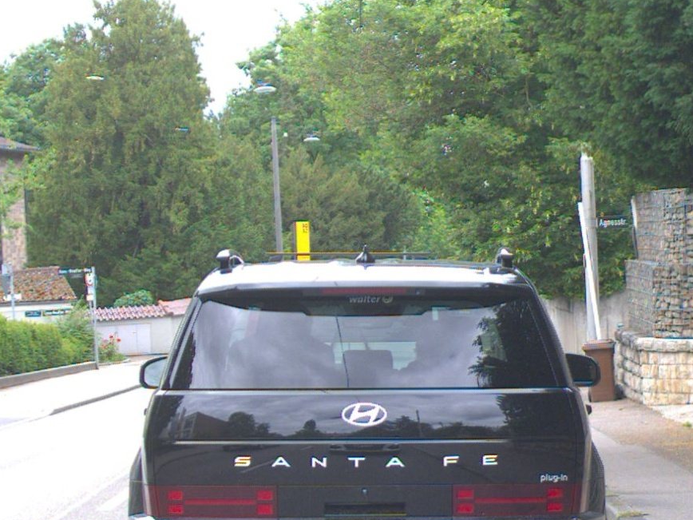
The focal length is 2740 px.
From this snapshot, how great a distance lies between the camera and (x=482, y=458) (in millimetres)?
9846

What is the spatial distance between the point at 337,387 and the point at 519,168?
44759 millimetres

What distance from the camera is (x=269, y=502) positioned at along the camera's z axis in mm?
9779

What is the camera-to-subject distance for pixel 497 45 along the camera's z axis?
50144 mm

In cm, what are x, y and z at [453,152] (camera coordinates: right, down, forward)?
(198, -199, 5067)

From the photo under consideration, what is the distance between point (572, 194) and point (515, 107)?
372 cm

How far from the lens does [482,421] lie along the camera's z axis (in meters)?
9.85

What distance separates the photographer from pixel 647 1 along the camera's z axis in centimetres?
2176

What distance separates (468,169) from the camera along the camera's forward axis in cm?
5282

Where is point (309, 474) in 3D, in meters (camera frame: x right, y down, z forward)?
(-0.13, 0.76, 9.76)

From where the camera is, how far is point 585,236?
50.7 metres

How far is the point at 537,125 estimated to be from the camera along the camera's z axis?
171 ft

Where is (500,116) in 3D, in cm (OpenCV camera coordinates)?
(310, -287, 5503)

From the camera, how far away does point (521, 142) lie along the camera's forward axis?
167 feet
